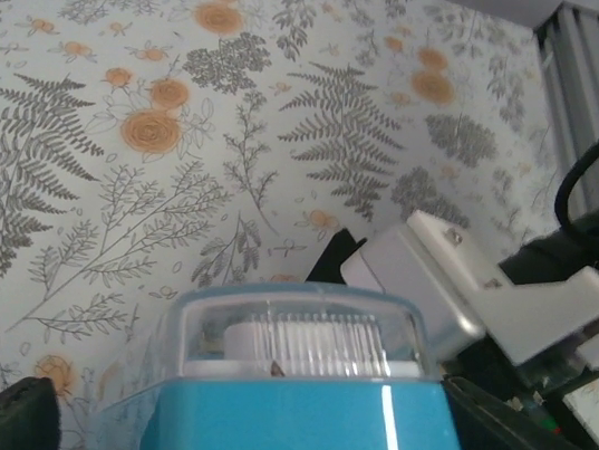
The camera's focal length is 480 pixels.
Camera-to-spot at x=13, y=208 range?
Around 265 millimetres
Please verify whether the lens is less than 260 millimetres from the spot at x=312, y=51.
No
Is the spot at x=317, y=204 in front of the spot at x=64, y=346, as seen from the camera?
No
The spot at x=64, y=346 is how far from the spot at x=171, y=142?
Around 154 millimetres
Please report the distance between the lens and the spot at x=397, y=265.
Around 148 millimetres
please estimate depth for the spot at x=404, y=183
Around 367 millimetres
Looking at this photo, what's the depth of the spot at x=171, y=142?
Around 325 millimetres
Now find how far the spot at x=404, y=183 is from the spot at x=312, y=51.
Around 146 millimetres
